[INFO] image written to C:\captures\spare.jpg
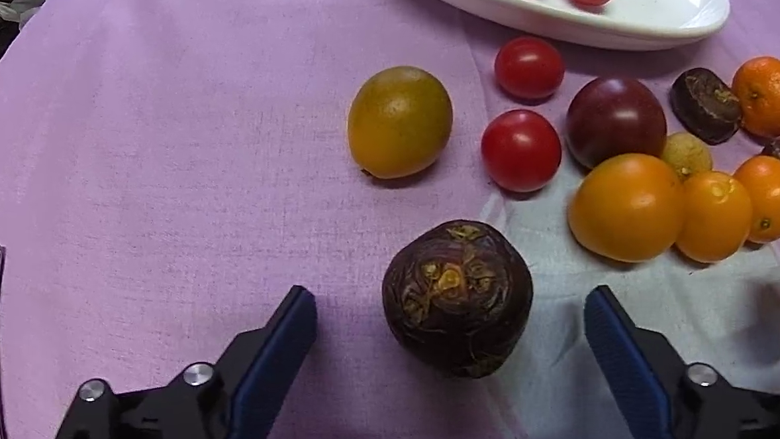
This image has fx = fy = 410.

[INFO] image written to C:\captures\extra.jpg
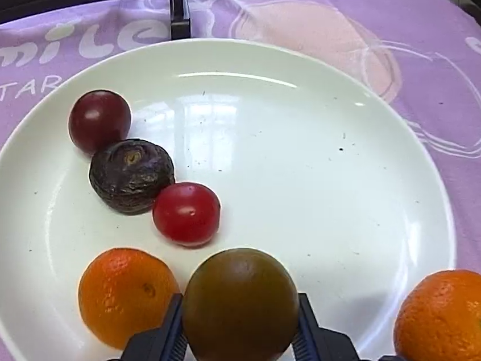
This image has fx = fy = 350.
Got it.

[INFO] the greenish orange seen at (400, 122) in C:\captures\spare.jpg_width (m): 0.037
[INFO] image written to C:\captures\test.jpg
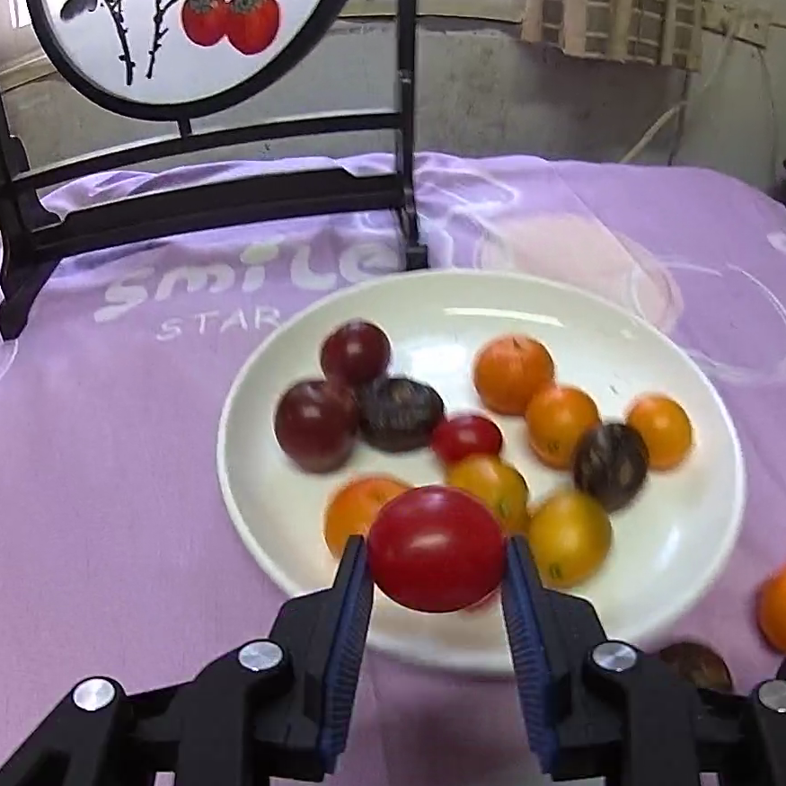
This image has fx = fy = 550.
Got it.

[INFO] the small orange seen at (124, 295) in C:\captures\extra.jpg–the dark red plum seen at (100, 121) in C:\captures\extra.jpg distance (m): 0.104
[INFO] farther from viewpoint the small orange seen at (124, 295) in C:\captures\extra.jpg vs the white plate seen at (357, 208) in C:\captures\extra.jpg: white plate
